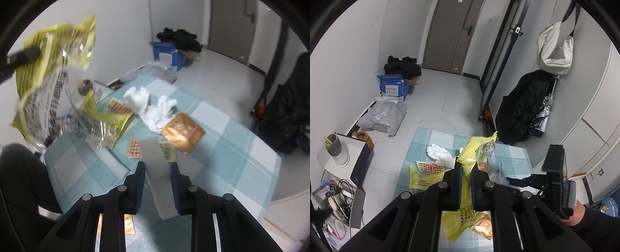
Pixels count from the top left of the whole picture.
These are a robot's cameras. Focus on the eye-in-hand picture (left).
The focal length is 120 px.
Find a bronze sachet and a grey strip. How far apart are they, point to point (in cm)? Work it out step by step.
Bronze sachet: at (182, 131), depth ≈ 19.3 cm
Grey strip: at (161, 190), depth ≈ 10.4 cm
Offset in the image plane ≈ 6.8 cm
Depth offset = 19.3 − 10.4 = 8.9 cm
Distance = √(offset in the image plane² + depth offset²) = √(6.8² + 8.9²) = 11.2 cm
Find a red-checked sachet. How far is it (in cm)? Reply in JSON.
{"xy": [120, 107], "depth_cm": 24.4}
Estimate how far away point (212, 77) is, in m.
1.024
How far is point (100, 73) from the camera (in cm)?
78.4
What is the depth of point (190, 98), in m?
0.246
